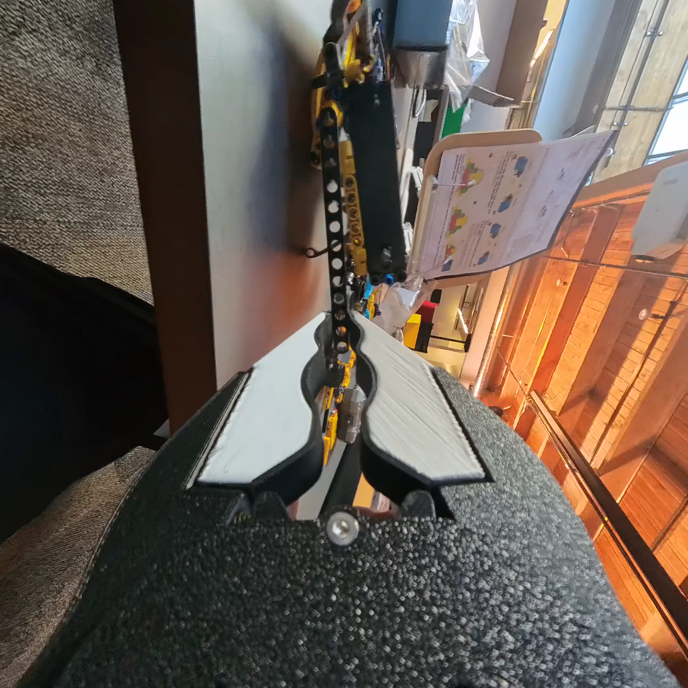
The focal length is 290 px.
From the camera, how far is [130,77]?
103 mm

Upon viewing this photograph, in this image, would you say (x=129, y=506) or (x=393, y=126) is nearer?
(x=129, y=506)

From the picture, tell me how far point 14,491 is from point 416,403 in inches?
8.36

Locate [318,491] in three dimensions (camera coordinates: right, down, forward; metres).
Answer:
(-0.039, 0.227, 0.444)

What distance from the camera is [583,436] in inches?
164.36

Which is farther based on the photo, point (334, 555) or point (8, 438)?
point (8, 438)

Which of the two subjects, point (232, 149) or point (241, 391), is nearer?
point (241, 391)

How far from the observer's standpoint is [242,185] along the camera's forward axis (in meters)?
0.131

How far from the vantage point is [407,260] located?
70.1 cm

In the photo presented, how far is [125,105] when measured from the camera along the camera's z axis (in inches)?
27.25

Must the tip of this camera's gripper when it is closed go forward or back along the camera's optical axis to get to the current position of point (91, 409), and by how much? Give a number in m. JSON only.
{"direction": "forward", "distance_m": 0.035}

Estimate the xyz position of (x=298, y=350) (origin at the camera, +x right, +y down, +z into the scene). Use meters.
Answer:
(-0.017, 0.002, 0.105)

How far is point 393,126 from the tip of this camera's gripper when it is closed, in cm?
10.8

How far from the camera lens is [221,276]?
130 mm

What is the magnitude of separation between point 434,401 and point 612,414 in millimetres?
5086

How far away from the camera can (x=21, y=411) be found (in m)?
0.147

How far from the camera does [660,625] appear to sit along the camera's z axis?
2372 mm

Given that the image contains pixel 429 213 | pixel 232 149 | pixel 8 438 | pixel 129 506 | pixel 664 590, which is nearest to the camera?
pixel 129 506

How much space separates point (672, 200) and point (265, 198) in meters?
3.691

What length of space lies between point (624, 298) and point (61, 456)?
550.9 centimetres

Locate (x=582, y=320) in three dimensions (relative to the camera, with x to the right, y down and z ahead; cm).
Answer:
(394.5, -38.2, 477.5)

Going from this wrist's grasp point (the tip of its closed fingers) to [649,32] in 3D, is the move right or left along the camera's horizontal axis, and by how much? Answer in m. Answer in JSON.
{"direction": "right", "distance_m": 4.198}

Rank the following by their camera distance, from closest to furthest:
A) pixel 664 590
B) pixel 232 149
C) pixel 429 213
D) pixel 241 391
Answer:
pixel 241 391, pixel 232 149, pixel 429 213, pixel 664 590

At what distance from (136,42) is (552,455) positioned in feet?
19.523

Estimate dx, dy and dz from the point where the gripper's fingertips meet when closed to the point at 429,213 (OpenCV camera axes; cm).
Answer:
(17.6, -25.4, 43.8)

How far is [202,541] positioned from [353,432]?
0.424 meters

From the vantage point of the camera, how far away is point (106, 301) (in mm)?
215
